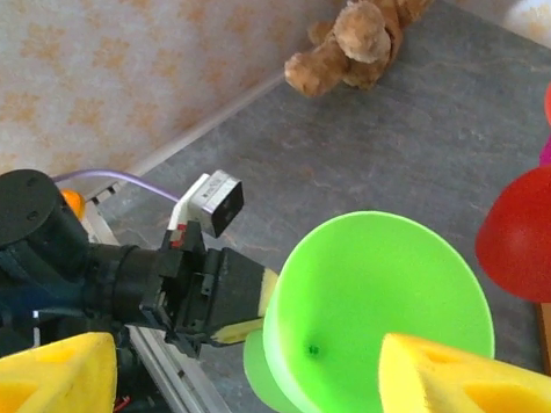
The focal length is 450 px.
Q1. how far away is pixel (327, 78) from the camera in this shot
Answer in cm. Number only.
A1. 64.7

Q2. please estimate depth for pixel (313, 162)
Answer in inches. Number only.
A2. 26.0

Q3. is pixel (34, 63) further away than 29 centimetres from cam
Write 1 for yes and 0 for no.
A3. 1

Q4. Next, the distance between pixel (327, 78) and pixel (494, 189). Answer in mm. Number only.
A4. 267

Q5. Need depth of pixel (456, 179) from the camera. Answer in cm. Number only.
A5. 61.5

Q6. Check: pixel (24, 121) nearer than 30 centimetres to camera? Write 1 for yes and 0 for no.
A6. 0

